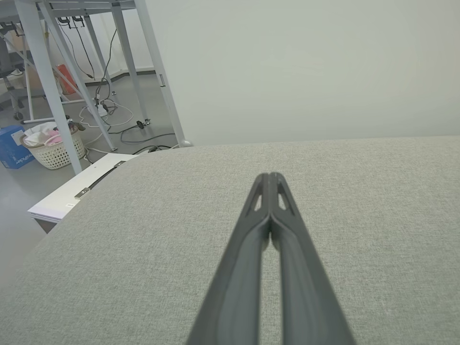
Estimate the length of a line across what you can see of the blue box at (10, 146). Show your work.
Physical size ≈ 23.0 cm
Endpoints: (2, 128), (19, 167)
Size in the image = √((19 − 2)² + (167 − 128)²) = 43 px
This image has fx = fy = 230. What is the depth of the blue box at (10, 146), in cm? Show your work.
Distance from the camera = focal length × physical size / size in the image = 230 × 23.0 / 43 = 123.0 cm
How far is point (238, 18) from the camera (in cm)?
55.3
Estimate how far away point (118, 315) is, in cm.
21.9
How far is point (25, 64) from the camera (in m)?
1.82
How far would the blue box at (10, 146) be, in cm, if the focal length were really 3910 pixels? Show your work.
Distance from the camera = focal length × physical size / size in the image = 3910 × 23.0 / 43 = 2091.4 cm
